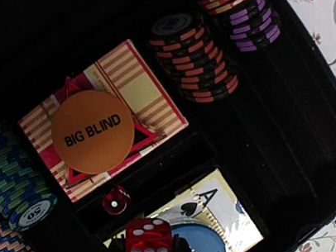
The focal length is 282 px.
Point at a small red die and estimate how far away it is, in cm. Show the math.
Position in the image: (116, 199)
Edges: (108, 192), (124, 211)
Apparent size = √((124 - 108)² + (211 - 192)²) = 25 px
Actual size ≈ 1.6 cm
Depth = focal length · actual size / apparent size = 282 · 1.6 / 25 = 18.0 cm
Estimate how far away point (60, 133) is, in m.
0.157
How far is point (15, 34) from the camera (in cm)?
14.9
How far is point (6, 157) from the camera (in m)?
0.157
